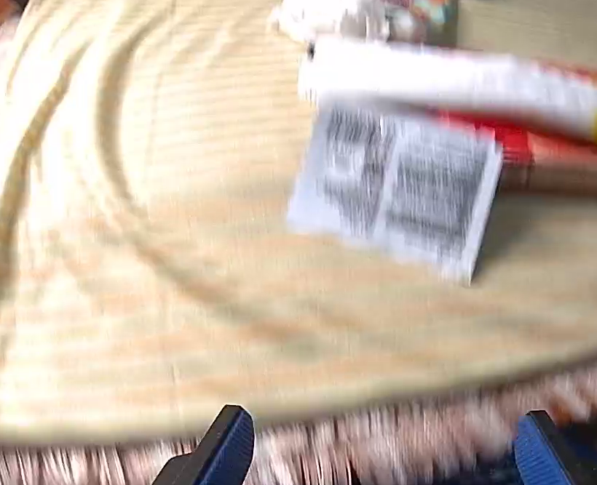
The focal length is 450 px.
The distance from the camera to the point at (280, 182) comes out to 19cm.
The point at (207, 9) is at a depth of 25cm.
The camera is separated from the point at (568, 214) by 19cm.
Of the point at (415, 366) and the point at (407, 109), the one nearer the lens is the point at (415, 366).
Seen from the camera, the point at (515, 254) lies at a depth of 17cm.
